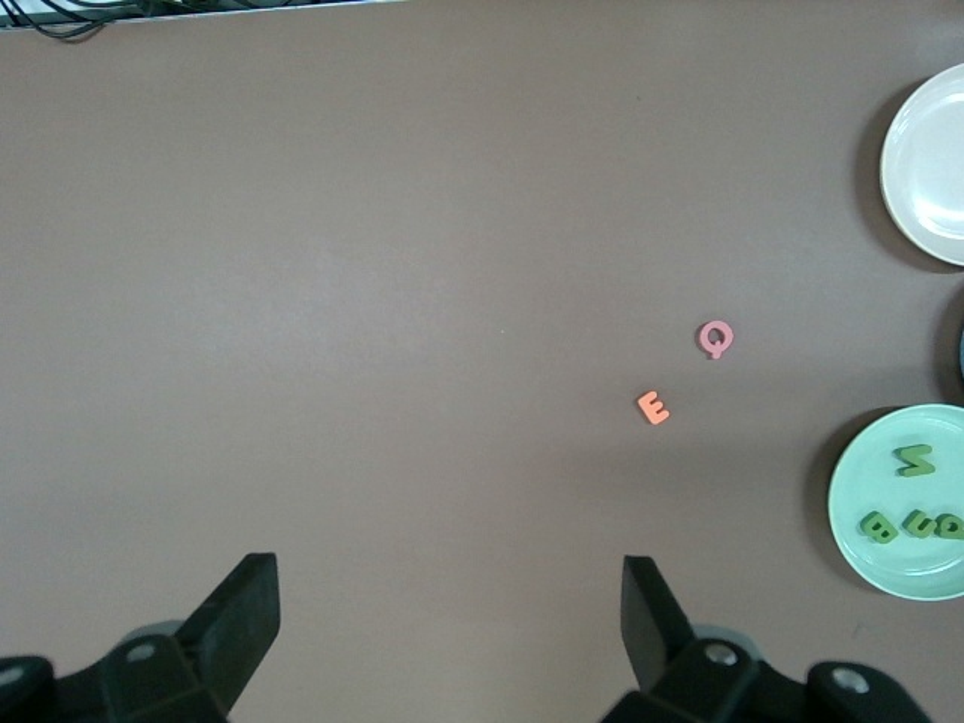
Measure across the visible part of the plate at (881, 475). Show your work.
Physical size ≈ 18.8 cm
Edges: (896, 411), (896, 594)
Apparent size = 594 - 411 = 183 px
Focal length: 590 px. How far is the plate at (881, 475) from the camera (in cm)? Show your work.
Depth = focal length · physical size / apparent size = 590 · 18.8 / 183 = 60.6 cm
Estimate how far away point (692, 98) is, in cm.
59.2
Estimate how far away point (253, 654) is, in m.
0.135
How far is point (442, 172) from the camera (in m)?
0.605
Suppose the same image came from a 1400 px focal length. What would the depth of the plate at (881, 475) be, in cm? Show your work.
Depth = focal length · physical size / apparent size = 1400 · 18.8 / 183 = 143.8 cm
